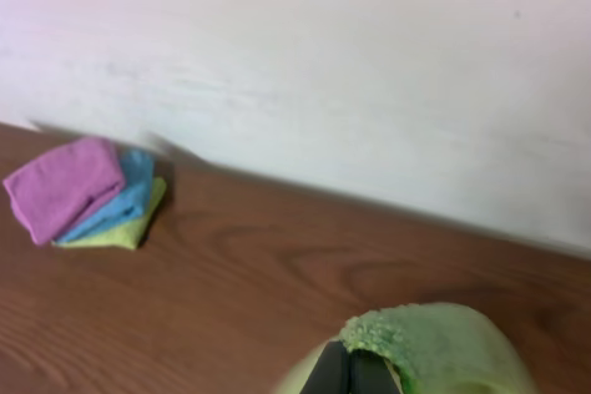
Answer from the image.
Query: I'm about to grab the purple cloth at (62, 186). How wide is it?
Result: About 0.156 m.
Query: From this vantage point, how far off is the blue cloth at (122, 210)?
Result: About 0.572 m.
